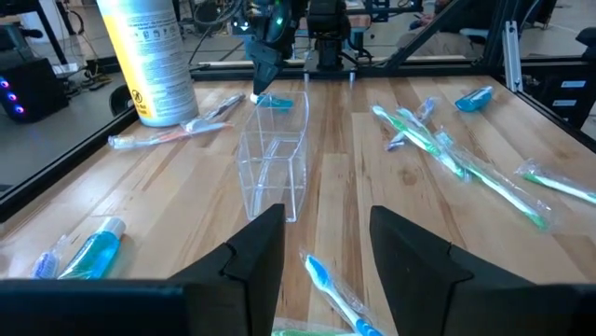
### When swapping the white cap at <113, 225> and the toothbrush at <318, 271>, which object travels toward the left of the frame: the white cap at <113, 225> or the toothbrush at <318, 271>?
The toothbrush

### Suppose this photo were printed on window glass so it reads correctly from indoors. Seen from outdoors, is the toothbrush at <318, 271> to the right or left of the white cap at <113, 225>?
Left

